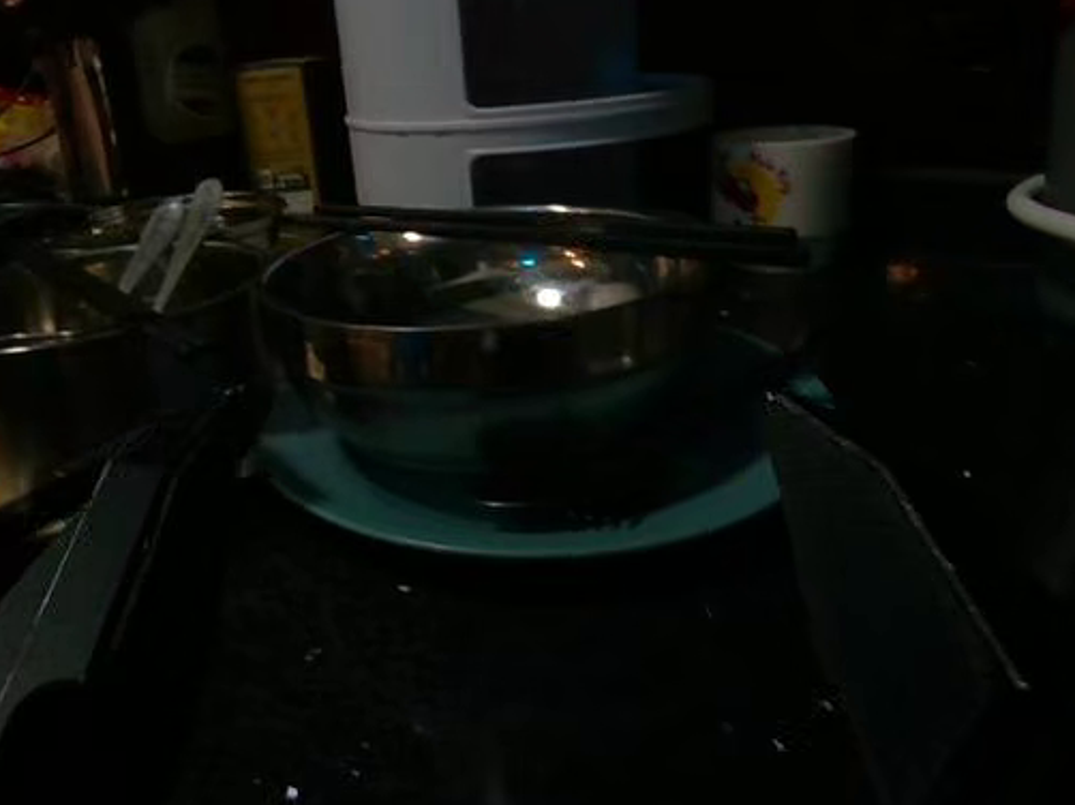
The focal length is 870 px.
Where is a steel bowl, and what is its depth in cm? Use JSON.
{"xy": [446, 354], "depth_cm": 26.8}
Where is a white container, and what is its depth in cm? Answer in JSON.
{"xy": [480, 16], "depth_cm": 48.8}
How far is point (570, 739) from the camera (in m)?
0.199
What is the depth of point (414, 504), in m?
0.292
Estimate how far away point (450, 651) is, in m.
0.232
